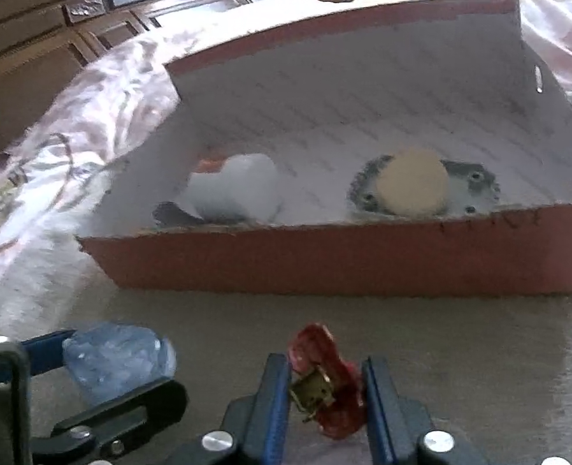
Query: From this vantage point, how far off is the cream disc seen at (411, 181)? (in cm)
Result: 15.9
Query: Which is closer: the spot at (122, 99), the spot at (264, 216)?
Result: spot at (264, 216)
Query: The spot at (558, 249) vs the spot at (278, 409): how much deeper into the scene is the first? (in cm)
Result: 3.2
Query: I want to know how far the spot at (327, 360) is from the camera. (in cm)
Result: 11.4
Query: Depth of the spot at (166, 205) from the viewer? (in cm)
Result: 24.1
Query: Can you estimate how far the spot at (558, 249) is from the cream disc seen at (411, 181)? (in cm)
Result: 6.8
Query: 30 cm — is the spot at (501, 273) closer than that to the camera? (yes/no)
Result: yes
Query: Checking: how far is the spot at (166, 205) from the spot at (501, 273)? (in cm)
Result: 19.5
